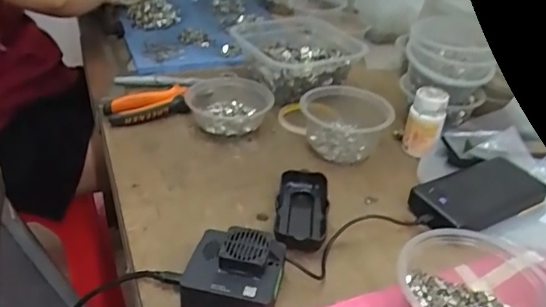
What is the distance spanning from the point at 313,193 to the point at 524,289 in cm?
22.5

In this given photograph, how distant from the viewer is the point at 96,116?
0.710 meters

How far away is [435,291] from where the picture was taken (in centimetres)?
42.3

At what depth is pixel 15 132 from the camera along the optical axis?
866mm

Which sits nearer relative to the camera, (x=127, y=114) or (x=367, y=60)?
(x=127, y=114)

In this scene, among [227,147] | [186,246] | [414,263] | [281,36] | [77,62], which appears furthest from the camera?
[77,62]

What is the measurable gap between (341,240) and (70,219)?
35.35 inches

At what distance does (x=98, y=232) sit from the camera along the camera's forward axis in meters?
1.318

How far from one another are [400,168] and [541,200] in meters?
0.159

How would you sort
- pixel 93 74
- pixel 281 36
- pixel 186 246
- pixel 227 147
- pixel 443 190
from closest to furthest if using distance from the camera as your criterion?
pixel 186 246 → pixel 443 190 → pixel 227 147 → pixel 93 74 → pixel 281 36

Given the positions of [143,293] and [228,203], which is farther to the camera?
[228,203]

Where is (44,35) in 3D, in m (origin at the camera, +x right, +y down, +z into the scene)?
(-0.403, -0.208, 0.883)

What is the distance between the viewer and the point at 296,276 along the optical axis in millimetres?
469

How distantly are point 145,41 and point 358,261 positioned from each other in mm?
564

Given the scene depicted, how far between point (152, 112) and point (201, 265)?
0.293 m

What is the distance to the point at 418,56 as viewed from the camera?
2.197 feet

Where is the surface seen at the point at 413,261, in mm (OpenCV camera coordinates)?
(116, 89, 414)

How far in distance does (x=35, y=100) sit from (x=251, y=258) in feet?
1.944

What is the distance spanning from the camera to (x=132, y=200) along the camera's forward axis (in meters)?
0.541

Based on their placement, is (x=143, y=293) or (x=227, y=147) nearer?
(x=143, y=293)

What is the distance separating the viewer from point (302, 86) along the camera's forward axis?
2.323 feet

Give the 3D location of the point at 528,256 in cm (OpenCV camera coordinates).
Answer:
(24.5, 9.9, 48.1)

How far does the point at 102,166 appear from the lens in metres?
0.832
